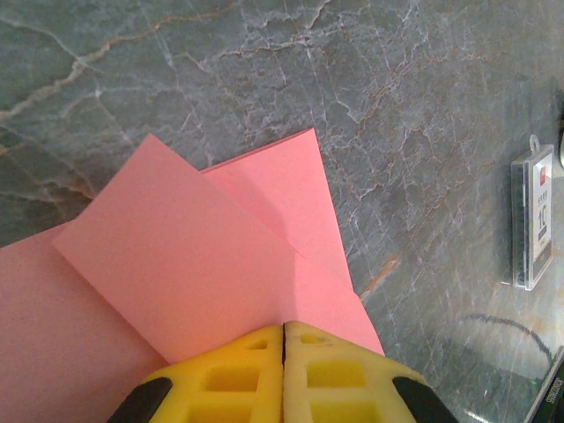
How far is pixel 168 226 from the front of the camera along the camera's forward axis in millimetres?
69

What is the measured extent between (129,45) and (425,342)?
6.32 inches

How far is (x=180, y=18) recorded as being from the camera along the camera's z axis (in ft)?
0.237

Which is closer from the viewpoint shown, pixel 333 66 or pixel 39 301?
pixel 39 301

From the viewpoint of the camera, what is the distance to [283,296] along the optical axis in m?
0.089

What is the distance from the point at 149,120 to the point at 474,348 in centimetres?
21.5

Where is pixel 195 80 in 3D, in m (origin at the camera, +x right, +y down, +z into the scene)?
(-0.018, -0.029, 0.075)

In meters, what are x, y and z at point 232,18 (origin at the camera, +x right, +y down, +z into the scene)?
(-0.011, -0.045, 0.080)

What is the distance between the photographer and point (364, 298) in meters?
0.123

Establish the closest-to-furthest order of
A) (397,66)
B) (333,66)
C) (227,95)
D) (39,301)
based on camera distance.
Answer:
(39,301) < (227,95) < (333,66) < (397,66)

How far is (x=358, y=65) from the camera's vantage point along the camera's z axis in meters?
0.112

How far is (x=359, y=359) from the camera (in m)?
0.069

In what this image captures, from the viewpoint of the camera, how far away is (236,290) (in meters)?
0.079

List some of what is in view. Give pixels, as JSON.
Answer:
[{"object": "small clear box", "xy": [533, 216]}]

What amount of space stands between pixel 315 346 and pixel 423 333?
0.334 feet

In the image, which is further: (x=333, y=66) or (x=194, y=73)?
(x=333, y=66)

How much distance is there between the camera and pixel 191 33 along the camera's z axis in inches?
2.91
